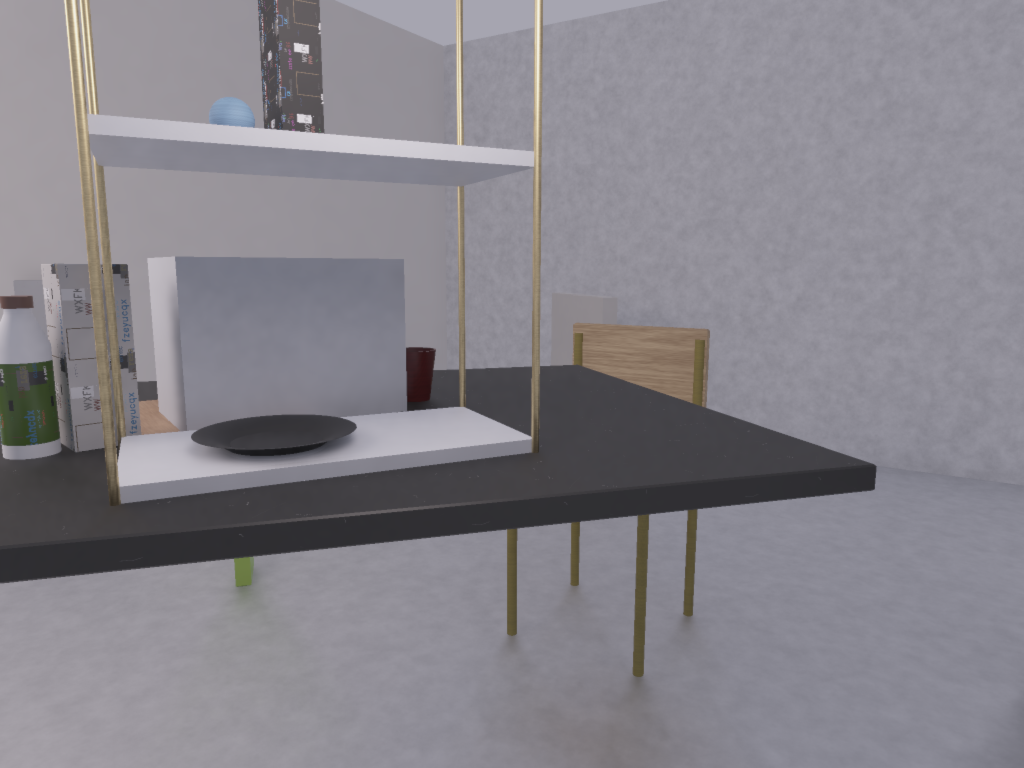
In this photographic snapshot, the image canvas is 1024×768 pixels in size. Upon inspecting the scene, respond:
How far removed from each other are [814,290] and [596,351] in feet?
7.056

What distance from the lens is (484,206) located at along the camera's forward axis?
4.860 meters

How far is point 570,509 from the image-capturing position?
0.676 metres

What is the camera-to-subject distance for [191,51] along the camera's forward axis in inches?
131.92

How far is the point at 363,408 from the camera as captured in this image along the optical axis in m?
1.017

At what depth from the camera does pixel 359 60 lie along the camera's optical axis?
13.903ft

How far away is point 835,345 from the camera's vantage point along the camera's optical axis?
379.7cm

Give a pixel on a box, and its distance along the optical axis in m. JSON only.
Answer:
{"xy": [81, 353], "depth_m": 0.805}

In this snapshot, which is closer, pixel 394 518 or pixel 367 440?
pixel 394 518

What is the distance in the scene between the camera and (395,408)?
3.431 feet

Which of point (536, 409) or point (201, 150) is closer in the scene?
point (201, 150)

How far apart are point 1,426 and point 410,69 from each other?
4351 millimetres

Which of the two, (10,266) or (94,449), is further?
(10,266)

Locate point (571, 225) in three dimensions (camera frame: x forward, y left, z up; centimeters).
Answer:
(453.1, -37.5, 99.8)

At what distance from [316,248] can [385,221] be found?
60.8 centimetres

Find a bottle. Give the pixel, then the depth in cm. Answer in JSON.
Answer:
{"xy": [26, 384], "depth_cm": 77.7}

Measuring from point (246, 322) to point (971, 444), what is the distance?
12.136 feet

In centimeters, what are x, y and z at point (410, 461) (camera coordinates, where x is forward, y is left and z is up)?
(75.7, 10.7, -8.2)

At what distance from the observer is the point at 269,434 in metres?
0.820
